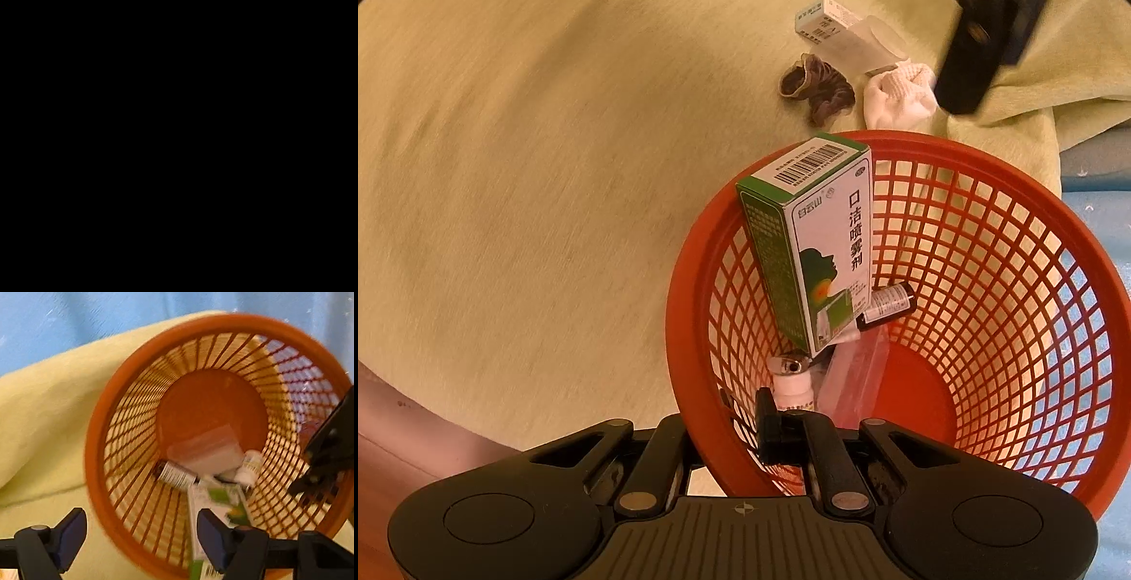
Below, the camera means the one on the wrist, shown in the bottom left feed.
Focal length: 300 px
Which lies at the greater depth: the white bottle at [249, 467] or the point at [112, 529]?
white bottle at [249, 467]
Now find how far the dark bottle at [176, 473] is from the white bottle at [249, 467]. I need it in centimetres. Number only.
8.0
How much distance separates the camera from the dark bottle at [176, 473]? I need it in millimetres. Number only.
309
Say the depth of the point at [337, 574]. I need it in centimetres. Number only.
6.7
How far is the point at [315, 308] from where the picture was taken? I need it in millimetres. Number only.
546
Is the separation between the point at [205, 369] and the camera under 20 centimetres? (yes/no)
No
